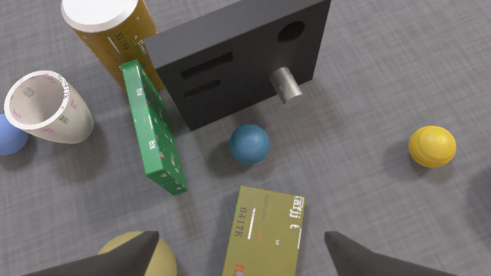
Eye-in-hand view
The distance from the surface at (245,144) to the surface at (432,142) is 0.168 metres.
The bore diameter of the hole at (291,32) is 0.026 metres.
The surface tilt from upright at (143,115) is 90 deg.
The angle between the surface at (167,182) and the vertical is 0 deg.
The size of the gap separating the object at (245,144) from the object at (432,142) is 0.134 metres.
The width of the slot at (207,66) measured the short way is 0.013 metres.
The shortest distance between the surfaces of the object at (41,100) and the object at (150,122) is 0.055 metres.
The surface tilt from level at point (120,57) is 90 deg.
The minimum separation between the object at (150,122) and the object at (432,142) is 0.219 metres.
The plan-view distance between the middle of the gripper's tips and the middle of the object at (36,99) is 0.235 metres.
